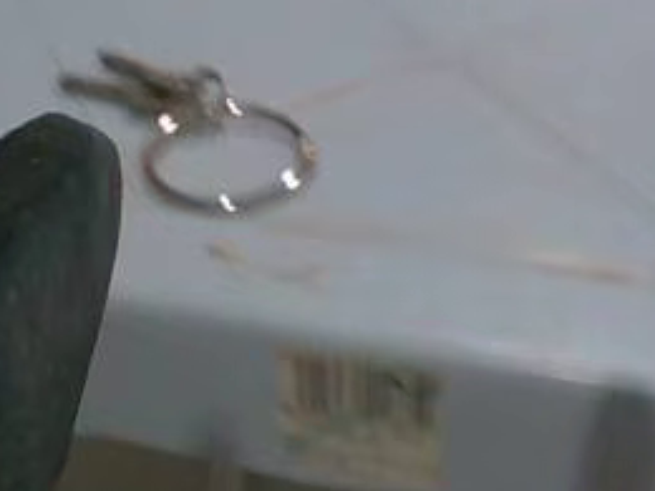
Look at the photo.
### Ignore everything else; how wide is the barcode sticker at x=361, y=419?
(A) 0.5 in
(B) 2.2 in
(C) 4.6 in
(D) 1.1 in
(D)

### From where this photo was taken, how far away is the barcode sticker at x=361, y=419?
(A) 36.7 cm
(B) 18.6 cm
(B)

